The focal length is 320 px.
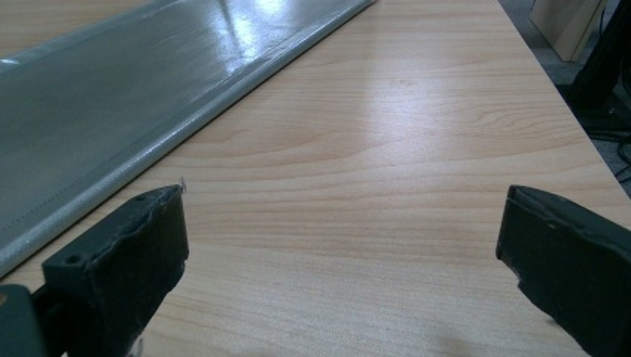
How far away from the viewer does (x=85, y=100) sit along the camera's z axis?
25.8cm

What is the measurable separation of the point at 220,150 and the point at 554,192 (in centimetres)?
17.6

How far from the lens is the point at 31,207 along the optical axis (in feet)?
0.577

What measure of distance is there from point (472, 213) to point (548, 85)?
13.2cm

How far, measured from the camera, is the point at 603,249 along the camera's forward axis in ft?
0.198

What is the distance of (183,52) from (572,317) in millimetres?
334

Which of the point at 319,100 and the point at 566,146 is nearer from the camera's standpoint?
the point at 566,146

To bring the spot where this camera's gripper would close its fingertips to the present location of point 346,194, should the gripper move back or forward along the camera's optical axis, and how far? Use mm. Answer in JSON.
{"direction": "forward", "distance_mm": 49}

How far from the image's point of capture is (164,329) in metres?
0.122

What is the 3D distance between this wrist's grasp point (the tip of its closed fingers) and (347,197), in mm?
48

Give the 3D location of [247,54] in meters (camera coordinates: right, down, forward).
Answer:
(-0.059, -0.110, 0.286)

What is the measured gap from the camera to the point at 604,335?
0.062 m

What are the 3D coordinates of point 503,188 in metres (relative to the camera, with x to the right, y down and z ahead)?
(0.091, 0.005, 0.154)

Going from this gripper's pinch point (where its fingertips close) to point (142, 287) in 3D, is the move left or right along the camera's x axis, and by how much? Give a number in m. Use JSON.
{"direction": "left", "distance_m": 0.046}

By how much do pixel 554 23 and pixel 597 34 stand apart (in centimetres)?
23.2

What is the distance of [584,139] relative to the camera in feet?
0.571

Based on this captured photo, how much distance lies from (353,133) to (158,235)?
0.140m

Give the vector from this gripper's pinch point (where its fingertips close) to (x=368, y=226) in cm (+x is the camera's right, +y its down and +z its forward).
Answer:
(1.5, 1.5, 3.3)

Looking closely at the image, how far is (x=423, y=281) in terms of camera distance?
125mm

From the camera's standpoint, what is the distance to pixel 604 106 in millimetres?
1166

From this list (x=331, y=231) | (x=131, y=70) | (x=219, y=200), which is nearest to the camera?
(x=331, y=231)

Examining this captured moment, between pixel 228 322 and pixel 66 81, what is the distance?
288mm

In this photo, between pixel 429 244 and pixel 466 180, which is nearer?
pixel 429 244

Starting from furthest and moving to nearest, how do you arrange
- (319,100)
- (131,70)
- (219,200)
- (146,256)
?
(131,70), (319,100), (219,200), (146,256)

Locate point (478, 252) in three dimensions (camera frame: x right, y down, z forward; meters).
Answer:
(0.067, 0.030, 0.132)

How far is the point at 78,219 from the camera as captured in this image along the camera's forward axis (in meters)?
0.167

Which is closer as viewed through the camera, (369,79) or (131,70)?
(369,79)
